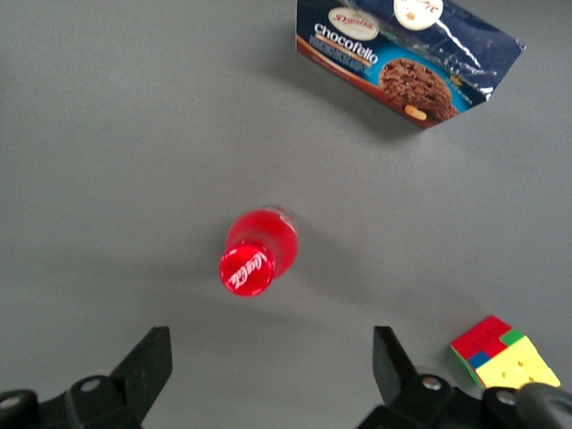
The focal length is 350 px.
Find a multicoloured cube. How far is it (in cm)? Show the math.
Position in the image: (502, 351)
Endpoints: (478, 383), (532, 344)
Span in the image = √((532 − 478)² + (383 − 344)²) = 67 px
Actual span ≈ 6.0 cm
Distance from the camera = focal length × actual span ÷ span in the image = 350 × 6.0 ÷ 67 = 31.3 cm
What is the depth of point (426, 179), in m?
0.353
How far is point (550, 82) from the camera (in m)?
0.346
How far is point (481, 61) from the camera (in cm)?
22.6
